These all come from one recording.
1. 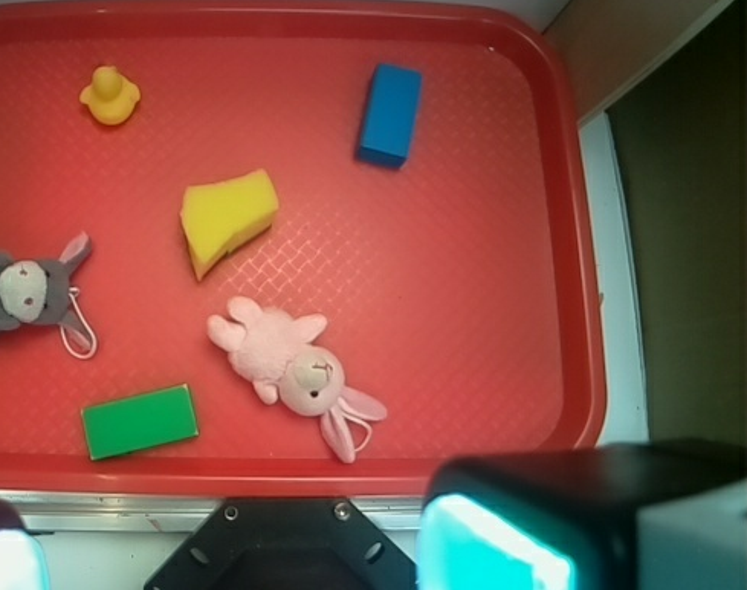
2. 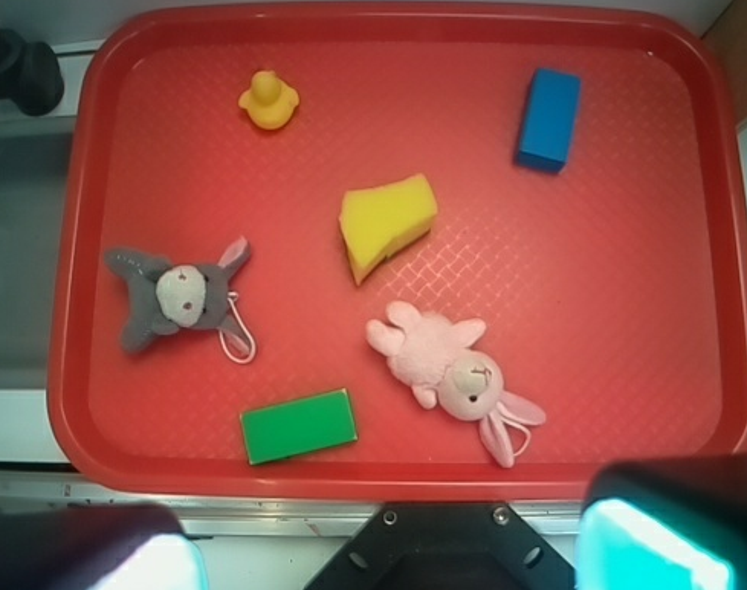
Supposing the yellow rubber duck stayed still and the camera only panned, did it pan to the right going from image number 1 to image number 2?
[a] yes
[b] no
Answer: b
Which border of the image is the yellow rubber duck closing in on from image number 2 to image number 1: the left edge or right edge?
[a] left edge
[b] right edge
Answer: a
